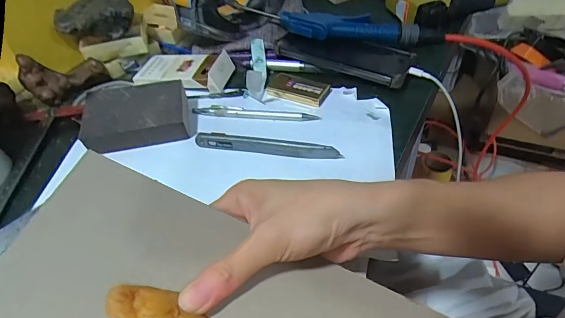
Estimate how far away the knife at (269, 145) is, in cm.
36.5
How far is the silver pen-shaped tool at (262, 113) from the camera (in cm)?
41.0
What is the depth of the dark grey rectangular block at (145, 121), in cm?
38.6
